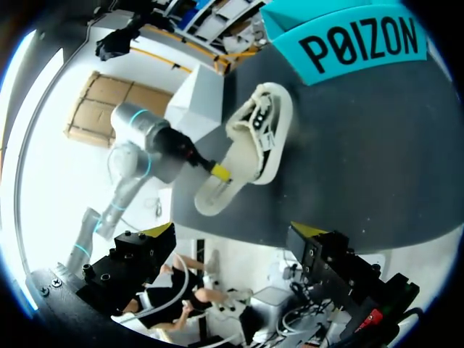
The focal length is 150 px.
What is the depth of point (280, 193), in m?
0.316
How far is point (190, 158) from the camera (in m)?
0.308
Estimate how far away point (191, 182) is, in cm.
64.7
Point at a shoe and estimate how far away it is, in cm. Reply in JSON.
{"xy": [264, 127], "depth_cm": 30.6}
